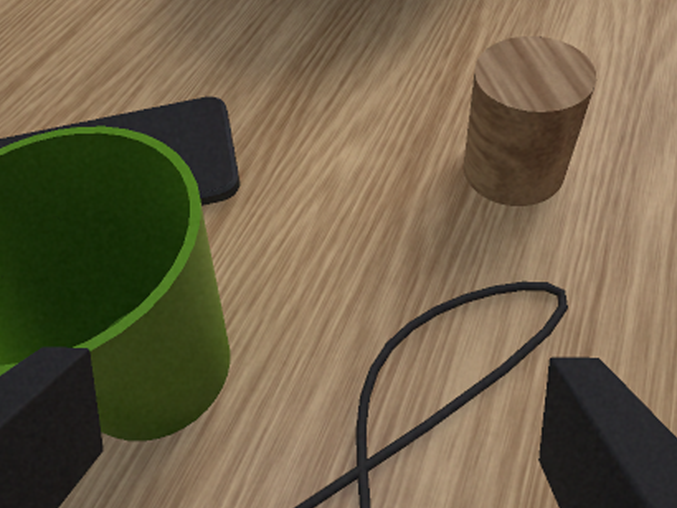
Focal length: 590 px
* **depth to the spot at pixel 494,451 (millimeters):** 202
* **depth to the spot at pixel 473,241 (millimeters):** 255
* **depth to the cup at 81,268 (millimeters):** 221
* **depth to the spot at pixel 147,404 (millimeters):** 184
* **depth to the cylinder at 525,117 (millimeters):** 224
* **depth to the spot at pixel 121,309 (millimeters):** 242
